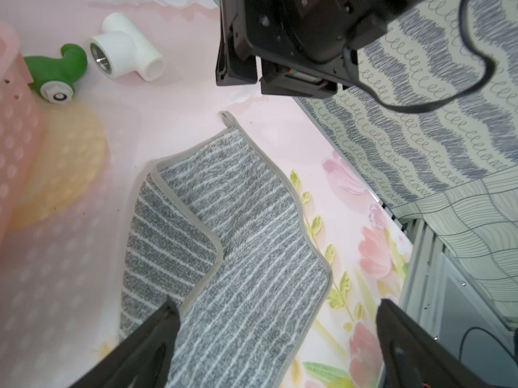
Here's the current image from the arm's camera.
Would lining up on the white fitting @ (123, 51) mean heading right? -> no
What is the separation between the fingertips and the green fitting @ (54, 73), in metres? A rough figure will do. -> around 0.27 m
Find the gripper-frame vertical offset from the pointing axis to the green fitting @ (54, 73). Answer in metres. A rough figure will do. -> up by 0.09 m
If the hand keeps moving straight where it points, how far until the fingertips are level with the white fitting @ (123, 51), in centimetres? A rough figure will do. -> around 20 cm
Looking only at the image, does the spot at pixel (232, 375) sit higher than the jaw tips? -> no
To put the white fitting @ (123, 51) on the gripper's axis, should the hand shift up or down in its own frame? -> up
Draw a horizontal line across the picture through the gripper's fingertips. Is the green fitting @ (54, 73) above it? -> yes
